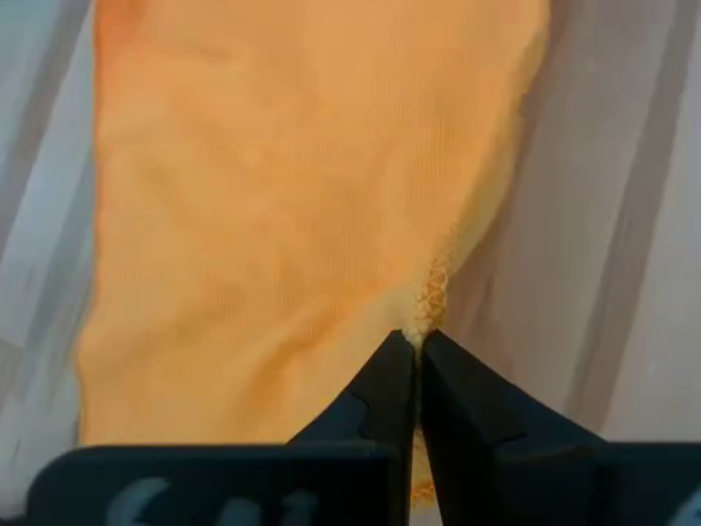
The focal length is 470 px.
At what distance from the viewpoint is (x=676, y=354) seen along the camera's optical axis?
184 millimetres

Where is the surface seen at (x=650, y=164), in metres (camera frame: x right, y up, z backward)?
(0.129, 0.042, -0.198)

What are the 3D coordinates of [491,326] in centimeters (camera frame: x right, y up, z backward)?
(6.3, -2.8, -20.9)

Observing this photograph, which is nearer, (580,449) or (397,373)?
(580,449)

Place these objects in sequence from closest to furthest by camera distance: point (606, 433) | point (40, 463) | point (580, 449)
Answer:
point (580, 449), point (606, 433), point (40, 463)

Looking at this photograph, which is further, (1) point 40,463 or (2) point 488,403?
(1) point 40,463

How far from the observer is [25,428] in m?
0.284

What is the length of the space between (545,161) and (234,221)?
0.491ft

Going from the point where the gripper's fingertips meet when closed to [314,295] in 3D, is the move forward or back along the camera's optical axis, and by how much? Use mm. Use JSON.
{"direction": "forward", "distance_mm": 105}

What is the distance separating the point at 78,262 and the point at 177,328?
10.0 centimetres

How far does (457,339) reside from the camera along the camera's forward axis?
0.697 ft

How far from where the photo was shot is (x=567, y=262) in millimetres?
203

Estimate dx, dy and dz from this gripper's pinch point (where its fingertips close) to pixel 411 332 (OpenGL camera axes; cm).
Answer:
(-0.1, 0.5, 0.9)

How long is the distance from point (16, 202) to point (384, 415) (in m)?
0.341

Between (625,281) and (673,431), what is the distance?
6.2 centimetres

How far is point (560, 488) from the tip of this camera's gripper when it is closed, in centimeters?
6.9

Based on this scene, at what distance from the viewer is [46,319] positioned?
0.292 m

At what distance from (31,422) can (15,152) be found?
17.7cm

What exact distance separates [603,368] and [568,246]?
0.054 metres

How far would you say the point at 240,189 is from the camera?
0.778 feet

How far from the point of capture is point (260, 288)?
0.735 ft

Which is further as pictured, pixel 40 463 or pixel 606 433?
pixel 40 463

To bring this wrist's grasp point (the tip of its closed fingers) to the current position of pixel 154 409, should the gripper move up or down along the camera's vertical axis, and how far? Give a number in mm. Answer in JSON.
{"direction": "down", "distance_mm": 53}

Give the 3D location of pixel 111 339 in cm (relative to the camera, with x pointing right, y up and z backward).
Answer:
(-12.5, -4.0, -25.0)

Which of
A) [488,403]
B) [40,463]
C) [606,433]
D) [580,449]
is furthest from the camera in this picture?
[40,463]

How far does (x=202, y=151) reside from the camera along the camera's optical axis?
0.247m

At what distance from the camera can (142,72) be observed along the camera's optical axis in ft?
0.878
